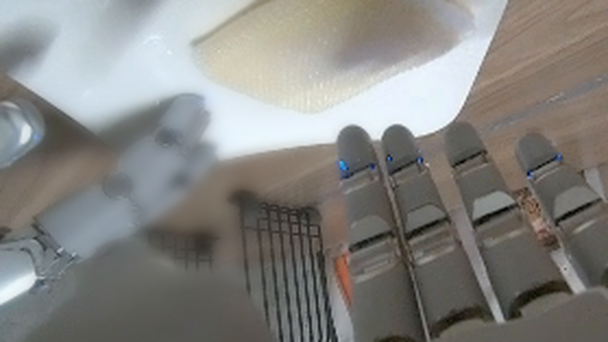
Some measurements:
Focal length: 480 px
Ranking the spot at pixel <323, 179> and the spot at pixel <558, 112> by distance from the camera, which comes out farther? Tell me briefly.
Probably the spot at pixel <323, 179>.
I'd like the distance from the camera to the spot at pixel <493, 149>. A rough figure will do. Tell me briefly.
Roughly 446 mm.
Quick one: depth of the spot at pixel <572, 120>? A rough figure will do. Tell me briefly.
The spot at pixel <572, 120> sits about 391 mm away.
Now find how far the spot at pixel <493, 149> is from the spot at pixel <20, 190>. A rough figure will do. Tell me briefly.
Estimated: 404 mm.
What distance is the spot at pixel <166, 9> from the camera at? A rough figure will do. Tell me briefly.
Estimated at 193 mm.
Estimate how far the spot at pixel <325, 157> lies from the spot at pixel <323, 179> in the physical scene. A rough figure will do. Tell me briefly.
Estimated: 62 mm.
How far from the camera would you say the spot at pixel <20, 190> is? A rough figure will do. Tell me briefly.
It's 437 mm away.
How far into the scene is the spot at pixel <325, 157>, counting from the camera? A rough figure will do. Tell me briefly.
I'd estimate 430 mm.
